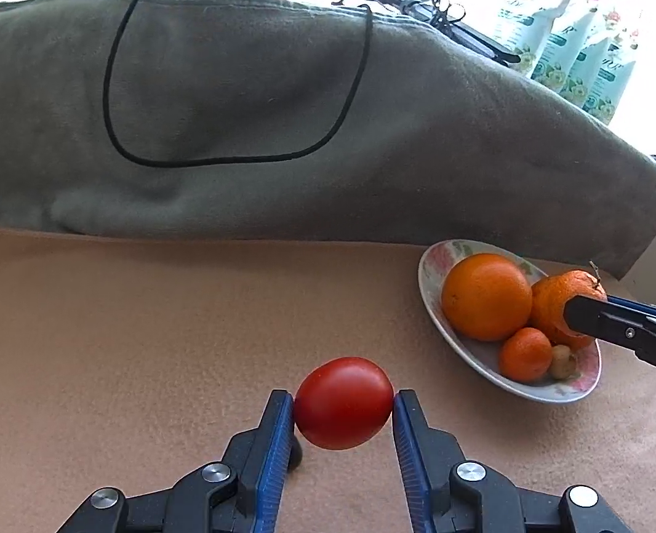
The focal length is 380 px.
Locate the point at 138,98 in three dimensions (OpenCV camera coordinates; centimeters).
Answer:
(-11.9, -10.8, 20.0)

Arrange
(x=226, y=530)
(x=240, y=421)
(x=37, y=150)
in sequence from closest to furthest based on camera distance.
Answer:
(x=226, y=530)
(x=240, y=421)
(x=37, y=150)

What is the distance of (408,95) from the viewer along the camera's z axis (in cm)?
24.1

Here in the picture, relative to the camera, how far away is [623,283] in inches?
19.31

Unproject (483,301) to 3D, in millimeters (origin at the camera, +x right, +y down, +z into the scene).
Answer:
(103, 22, 235)

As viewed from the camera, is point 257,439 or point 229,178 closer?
point 257,439

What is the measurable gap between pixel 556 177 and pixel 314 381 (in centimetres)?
32.4

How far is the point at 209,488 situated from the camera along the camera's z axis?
66 mm

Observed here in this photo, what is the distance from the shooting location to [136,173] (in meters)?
0.24

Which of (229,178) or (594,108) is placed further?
(594,108)

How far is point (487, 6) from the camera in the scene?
1.390 ft

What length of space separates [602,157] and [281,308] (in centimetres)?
34.8

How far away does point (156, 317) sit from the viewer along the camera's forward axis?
22.2 cm

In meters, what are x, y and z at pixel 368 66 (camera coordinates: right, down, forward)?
(0.025, -0.135, 0.227)

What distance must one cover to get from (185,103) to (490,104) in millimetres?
214

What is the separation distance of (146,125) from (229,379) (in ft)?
0.55

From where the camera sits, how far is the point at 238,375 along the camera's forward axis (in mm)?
207

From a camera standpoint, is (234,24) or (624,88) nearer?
(234,24)

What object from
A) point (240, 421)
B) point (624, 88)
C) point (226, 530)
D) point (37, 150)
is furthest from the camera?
point (624, 88)

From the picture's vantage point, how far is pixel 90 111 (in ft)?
0.66

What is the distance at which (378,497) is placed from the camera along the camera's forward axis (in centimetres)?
16.6

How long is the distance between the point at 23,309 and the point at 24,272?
0.125 ft

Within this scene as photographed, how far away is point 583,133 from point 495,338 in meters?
0.22
